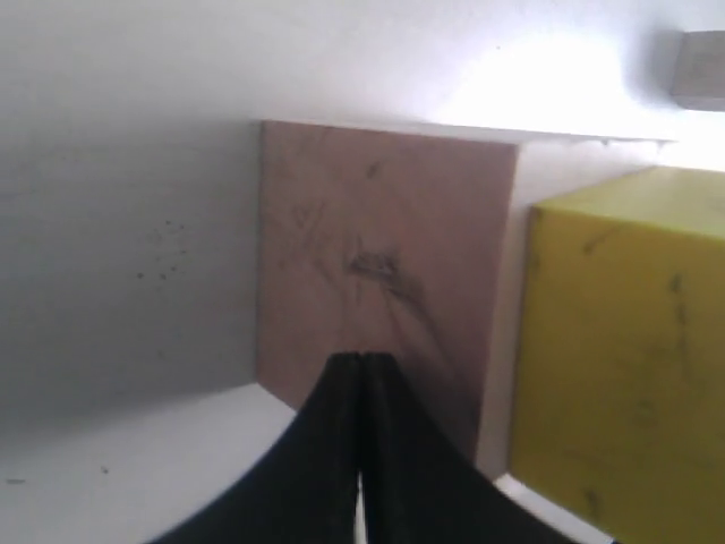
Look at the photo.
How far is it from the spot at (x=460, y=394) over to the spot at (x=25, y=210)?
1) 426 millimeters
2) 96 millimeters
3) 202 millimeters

2

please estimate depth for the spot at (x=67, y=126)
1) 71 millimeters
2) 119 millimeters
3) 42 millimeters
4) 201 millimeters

2

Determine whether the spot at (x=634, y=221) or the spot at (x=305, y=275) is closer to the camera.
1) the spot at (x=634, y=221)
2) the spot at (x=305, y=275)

1

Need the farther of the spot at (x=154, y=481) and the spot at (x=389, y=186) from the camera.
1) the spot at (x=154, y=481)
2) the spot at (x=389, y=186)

1

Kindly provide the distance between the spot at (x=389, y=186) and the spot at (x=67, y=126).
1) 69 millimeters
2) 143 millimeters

1

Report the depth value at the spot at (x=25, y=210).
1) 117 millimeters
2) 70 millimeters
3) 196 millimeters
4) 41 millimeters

1

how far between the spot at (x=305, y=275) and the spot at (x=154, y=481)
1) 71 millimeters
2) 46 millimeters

1

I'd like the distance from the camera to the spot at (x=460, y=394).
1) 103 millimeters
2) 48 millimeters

1

